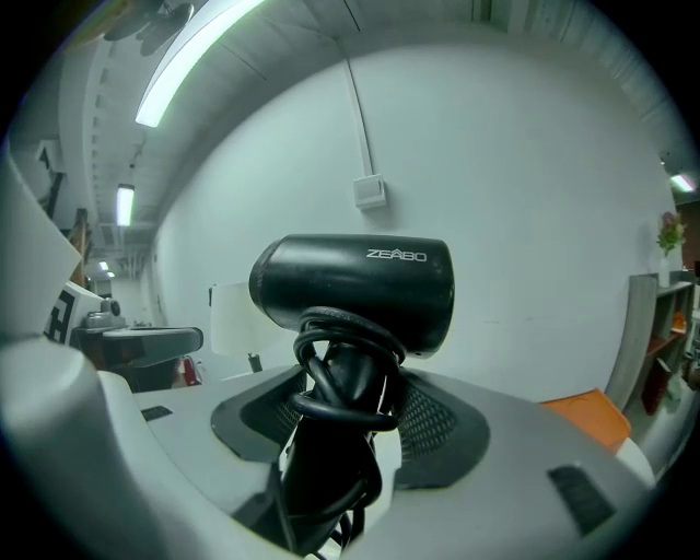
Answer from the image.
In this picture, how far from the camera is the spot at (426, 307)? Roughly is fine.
It's roughly 8 centimeters from the lens.
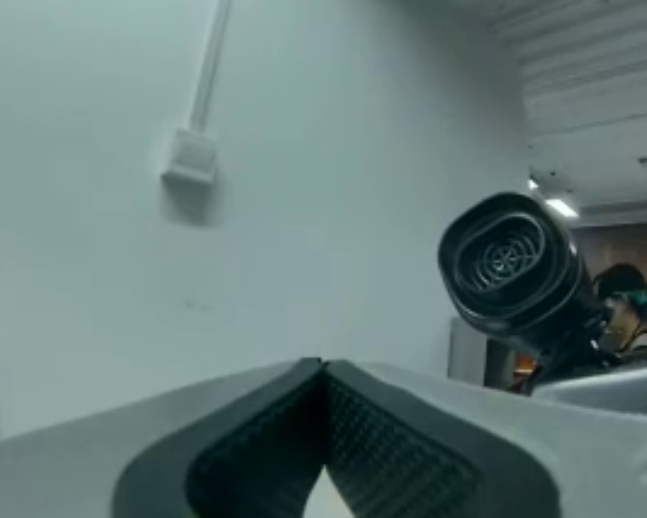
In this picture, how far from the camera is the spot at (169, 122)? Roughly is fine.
It's roughly 61 centimeters from the lens.
